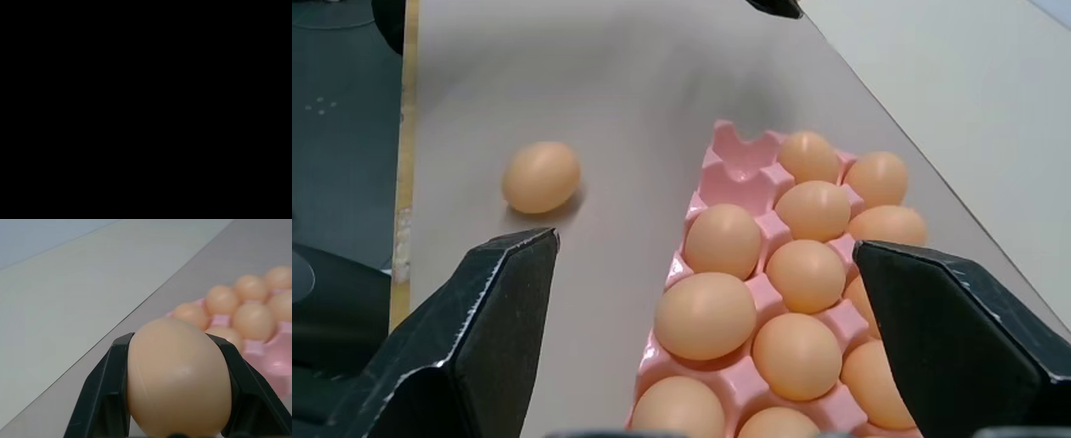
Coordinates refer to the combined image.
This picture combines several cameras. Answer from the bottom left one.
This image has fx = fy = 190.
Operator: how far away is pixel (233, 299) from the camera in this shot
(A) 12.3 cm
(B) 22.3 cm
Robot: (B) 22.3 cm
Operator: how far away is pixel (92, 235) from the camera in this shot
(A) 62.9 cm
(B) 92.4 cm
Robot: (A) 62.9 cm
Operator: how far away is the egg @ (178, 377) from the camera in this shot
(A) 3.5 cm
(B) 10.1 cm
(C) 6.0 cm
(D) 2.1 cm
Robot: (C) 6.0 cm
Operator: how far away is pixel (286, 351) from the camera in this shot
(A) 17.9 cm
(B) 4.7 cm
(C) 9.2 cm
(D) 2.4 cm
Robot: (A) 17.9 cm
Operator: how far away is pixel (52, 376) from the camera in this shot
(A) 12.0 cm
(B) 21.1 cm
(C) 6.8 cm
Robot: (B) 21.1 cm
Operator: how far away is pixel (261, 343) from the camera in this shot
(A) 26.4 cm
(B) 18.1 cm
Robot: (B) 18.1 cm
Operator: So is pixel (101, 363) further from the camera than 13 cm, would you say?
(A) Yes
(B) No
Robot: (B) No
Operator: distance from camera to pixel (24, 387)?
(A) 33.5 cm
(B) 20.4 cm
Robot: (B) 20.4 cm
